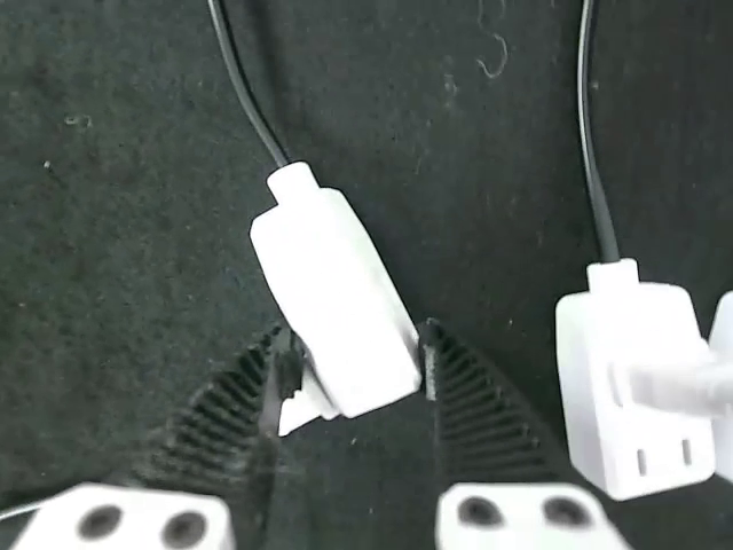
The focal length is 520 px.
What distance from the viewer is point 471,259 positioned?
0.447ft

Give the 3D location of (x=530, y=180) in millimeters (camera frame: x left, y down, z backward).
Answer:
(-44, -23, -135)

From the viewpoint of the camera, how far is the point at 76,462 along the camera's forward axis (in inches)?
5.34

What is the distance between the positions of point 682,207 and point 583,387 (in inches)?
2.17

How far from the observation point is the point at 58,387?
13.3 cm

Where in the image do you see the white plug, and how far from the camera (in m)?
(333, 292), 0.118 m

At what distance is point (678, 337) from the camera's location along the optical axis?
0.408 ft

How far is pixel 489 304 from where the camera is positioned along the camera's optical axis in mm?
138

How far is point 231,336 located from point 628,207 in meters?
0.109

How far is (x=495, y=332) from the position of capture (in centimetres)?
13.9

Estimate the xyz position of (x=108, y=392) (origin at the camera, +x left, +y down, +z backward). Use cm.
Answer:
(6.4, 3.2, -13.3)

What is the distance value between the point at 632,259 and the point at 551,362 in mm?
35

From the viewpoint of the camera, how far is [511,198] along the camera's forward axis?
0.443 feet

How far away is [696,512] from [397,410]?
9.4cm

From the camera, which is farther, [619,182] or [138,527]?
[619,182]

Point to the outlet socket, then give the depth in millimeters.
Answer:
(627,392), 125 millimeters

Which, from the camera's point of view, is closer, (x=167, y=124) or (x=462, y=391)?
(x=462, y=391)

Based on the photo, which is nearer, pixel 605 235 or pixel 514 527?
pixel 514 527

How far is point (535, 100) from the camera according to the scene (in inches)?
5.15
